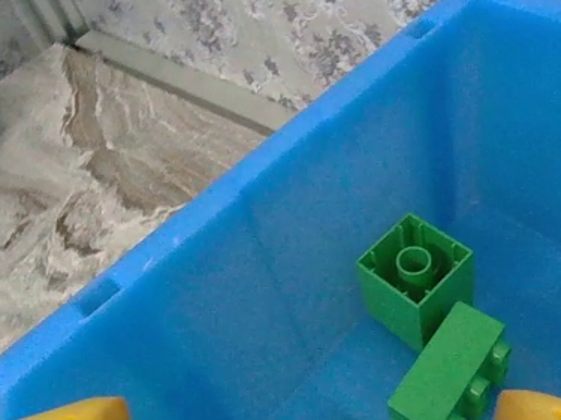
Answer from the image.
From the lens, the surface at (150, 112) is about 395 millimetres away.
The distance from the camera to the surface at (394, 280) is 235 millimetres.
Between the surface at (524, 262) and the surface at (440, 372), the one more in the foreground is the surface at (440, 372).
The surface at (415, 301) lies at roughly 224 millimetres from the camera.
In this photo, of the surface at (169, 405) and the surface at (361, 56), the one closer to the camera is the surface at (169, 405).
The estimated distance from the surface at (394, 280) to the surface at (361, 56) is 132 millimetres.
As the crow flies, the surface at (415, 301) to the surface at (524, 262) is 63 millimetres.
